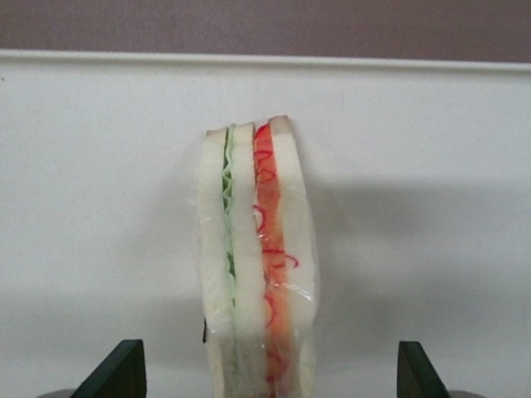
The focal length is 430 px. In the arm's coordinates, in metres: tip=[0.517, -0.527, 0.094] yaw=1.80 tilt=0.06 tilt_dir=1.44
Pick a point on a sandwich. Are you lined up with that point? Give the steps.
Sandwich: at (257, 283)
Where the gripper would land: (274, 344)
Offset right in the image ≈ -0.007 m
Offset up in the image ≈ 0.019 m
Image right, in the arm's axes = (cos(yaw), sin(yaw)) = (cos(1.80), sin(1.80)) = (-0.227, 0.974)
Image up, in the arm's axes = (-sin(yaw), cos(yaw)) = (-0.974, -0.227)
Move = offset right · image right + offset up · image up = -0.007 · (-0.227, 0.974) + 0.019 · (-0.974, -0.227) = (-0.017, -0.011) m
Goal = tip + move = (0.517, -0.527) + (-0.017, -0.011) = (0.500, -0.538) m
Distance to move = √((-0.017)² + (-0.011)²) = 0.02025 m
Lined up (within 0.02 m)? 0.02025 ≥ 0.02, so no
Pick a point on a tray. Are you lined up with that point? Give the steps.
Tray: at (448, 216)
Where the gripper would land: (274, 344)
Offset right in the image ≈ 0.102 m
Offset up in the image ≈ 0.030 m
Image right, in the arm's axes = (cos(yaw), sin(yaw)) = (cos(1.80), sin(1.80)) = (-0.227, 0.974)
Image up, in the arm's axes = (-sin(yaw), cos(yaw)) = (-0.974, -0.227)
Move = offset right · image right + offset up · image up = 0.102 · (-0.227, 0.974) + 0.030 · (-0.974, -0.227) = (-0.052, 0.093) m
Goal = tip + move = (0.517, -0.527) + (-0.052, 0.093) = (0.465, -0.434) m
Distance to move = √((-0.052)² + 0.093²) = 0.107 m
Lined up (within 0.02 m)? 0.107 ≥ 0.02, so no
